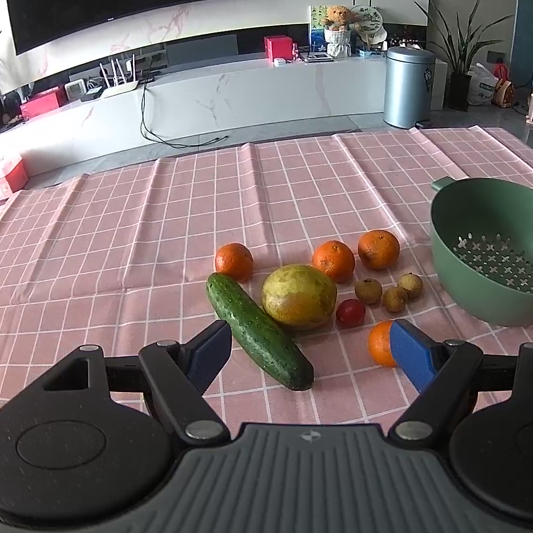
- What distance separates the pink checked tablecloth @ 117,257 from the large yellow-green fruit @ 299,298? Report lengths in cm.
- 26.8 cm
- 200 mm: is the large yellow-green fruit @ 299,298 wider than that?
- nope
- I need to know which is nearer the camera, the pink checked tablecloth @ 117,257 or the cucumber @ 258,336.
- the cucumber
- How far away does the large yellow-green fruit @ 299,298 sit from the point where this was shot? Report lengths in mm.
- 302 mm
